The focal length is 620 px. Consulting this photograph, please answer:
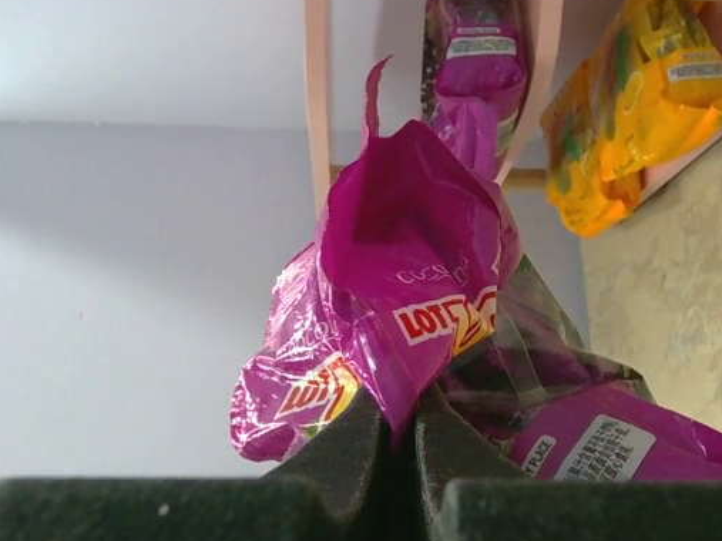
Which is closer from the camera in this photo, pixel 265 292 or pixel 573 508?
pixel 573 508

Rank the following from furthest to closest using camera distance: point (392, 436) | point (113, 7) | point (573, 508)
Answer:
point (113, 7) → point (392, 436) → point (573, 508)

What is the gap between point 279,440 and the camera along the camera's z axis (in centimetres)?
15.6

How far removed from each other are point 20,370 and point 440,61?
2.189 ft

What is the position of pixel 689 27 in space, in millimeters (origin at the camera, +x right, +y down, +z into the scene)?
(254, -187, 467)

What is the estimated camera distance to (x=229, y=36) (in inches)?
30.07

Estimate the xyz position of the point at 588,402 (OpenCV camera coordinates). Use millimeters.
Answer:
(48, 28, 125)

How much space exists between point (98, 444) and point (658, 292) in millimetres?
694

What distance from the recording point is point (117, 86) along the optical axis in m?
0.852

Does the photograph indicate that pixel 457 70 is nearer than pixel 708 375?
Yes

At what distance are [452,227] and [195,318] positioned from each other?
764mm

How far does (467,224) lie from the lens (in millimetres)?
126

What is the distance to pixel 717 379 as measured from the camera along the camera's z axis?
525mm

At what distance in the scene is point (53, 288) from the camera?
0.856 m

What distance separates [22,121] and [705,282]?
36.03 inches

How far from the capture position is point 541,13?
43.6cm

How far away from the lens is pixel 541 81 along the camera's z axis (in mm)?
456

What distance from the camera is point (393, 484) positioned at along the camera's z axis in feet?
0.242

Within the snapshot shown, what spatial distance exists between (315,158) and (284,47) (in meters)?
0.282

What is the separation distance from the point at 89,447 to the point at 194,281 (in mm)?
250

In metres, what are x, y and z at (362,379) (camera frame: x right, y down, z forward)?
(0.000, 0.019, 0.109)

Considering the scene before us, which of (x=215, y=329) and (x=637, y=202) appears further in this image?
(x=215, y=329)

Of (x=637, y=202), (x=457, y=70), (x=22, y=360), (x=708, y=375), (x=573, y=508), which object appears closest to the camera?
(x=573, y=508)
